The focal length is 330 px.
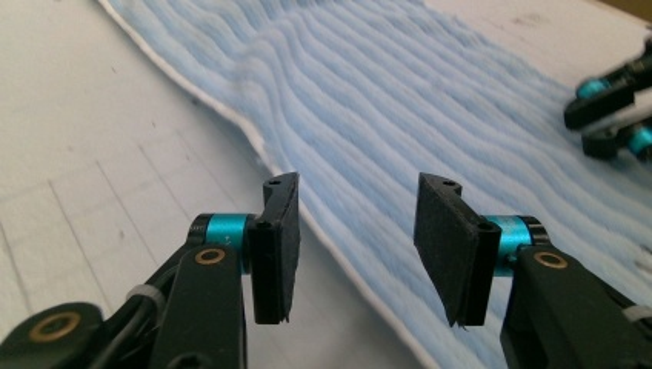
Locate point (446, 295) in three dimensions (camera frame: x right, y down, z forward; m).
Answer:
(0.030, 0.028, 0.084)

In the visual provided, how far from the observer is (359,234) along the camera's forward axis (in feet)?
0.50

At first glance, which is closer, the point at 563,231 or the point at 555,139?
the point at 563,231

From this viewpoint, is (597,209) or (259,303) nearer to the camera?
(259,303)

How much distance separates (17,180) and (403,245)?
0.569 feet

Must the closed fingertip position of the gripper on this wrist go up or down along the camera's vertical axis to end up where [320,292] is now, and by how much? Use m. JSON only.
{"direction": "down", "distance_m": 0.036}

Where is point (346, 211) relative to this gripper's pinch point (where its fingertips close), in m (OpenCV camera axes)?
(0.000, 0.005, 0.047)

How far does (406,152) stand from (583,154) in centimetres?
12.2

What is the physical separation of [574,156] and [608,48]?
209 millimetres

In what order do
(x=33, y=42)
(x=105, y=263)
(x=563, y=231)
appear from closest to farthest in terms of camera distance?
(x=105, y=263) < (x=563, y=231) < (x=33, y=42)

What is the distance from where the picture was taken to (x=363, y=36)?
273mm

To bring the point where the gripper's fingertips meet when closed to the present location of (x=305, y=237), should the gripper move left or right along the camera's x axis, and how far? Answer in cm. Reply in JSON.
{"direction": "left", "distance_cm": 1.9}

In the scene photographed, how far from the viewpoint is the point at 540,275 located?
0.204 feet

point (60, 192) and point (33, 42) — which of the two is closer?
point (60, 192)

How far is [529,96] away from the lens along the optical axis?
249 millimetres

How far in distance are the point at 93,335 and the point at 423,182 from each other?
0.09 metres

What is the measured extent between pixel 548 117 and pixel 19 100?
12.75 inches

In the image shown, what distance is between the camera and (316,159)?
0.18 m

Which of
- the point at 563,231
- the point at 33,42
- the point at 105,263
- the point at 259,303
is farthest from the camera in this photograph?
the point at 33,42

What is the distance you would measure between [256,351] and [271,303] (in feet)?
0.17

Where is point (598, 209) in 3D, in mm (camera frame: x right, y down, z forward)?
(155, 14, 188)

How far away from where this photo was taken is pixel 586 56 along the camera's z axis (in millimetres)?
314

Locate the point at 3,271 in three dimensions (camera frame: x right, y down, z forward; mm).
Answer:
(-118, 32, 121)

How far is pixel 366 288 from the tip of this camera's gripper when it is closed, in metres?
0.04

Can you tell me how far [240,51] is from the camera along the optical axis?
23.3cm

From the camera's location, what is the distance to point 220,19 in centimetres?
25.6

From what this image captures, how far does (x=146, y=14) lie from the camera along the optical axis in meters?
0.24
